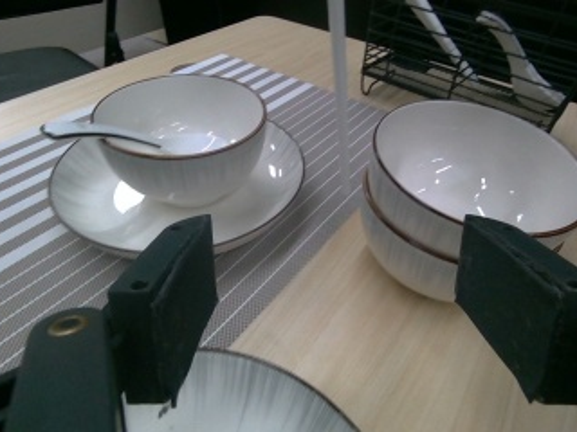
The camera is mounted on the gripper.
Seen from the camera, the white spoon at <85, 132> lies at a depth of two hundred twenty-three millimetres.
Between the white plate at <264, 396> and the saucer at <96, 204>, the one more in the foreground is the white plate.
The straight-line distance between the white bowl at <181, 135> and the white plate at <264, 396> is two hundred six millimetres.
Between the spot at <58, 125> and the white bowl at <181, 135>, the one closer to the camera is the spot at <58, 125>.
